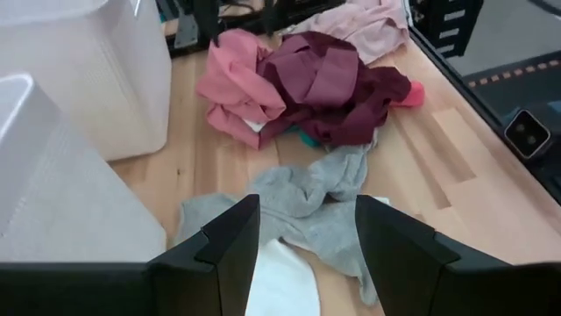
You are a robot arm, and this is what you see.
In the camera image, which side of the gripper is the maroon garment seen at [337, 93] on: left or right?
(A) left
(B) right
B
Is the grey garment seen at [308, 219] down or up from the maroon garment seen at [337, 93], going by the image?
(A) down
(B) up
A
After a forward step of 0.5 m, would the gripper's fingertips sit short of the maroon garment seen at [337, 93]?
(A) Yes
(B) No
B
